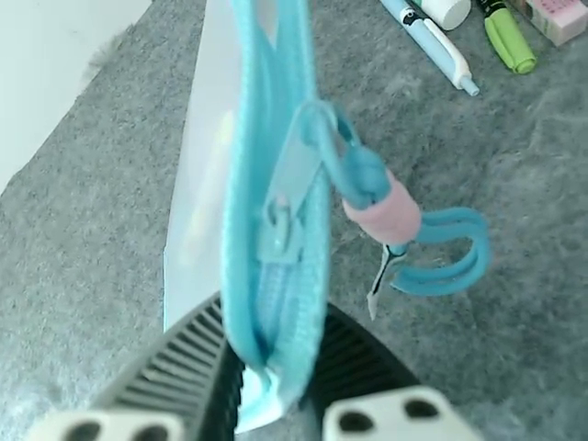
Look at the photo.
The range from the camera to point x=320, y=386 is 3 in.
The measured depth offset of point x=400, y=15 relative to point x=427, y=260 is 2 in.
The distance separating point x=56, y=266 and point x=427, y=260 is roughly 12 in.
